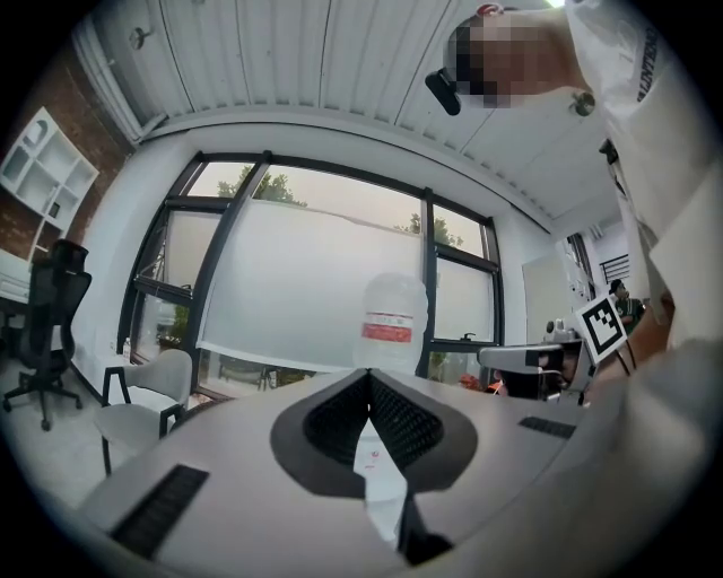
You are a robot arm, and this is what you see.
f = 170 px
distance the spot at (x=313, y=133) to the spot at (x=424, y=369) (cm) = 216.5
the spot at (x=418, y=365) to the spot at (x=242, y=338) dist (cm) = 127.1
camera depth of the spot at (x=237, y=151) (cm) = 126.0
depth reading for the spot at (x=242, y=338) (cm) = 102.0
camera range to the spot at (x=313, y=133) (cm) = 117.3
